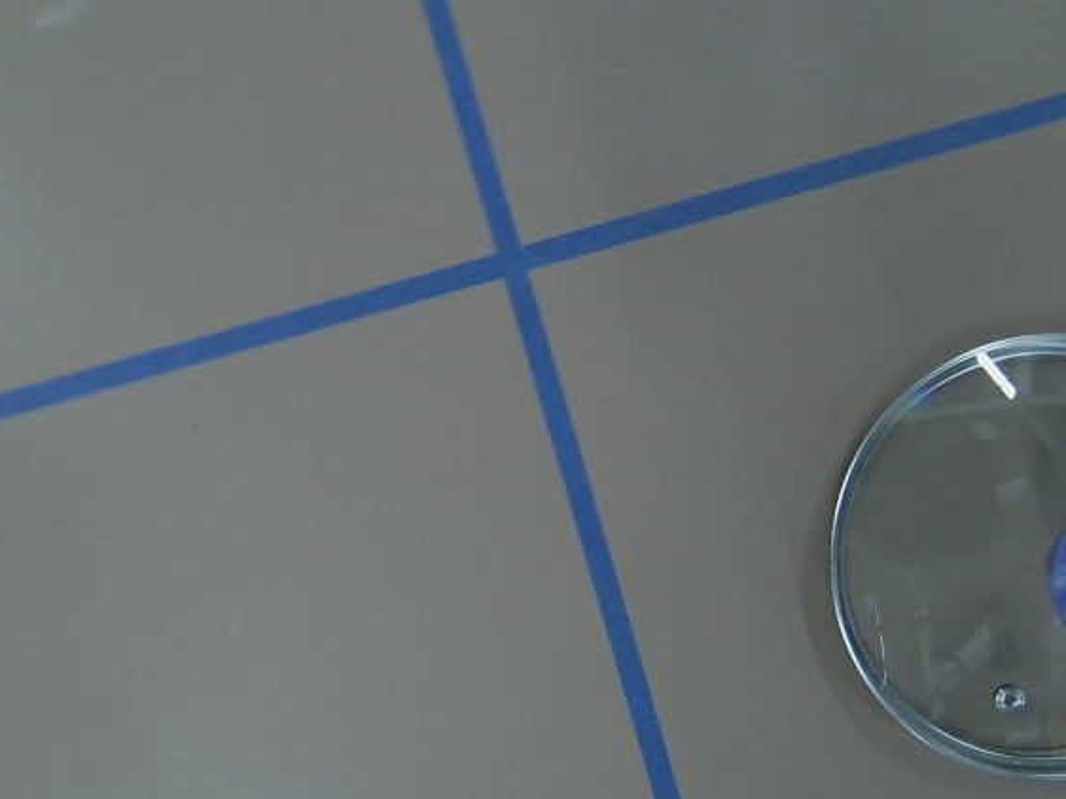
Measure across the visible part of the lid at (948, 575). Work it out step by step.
Actual span ~ 15.4 cm
Edges: (948, 362), (948, 754)
Span in pixels = 754 - 362 = 392 px
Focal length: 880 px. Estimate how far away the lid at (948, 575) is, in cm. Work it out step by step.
Depth = focal length * actual span / span in pixels = 880 * 15.4 / 392 = 34.6 cm
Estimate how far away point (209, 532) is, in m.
0.350
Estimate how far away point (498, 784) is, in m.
0.352
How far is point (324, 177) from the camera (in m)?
0.347
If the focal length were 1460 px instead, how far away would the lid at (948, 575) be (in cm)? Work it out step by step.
Depth = focal length * actual span / span in pixels = 1460 * 15.4 / 392 = 57.4 cm
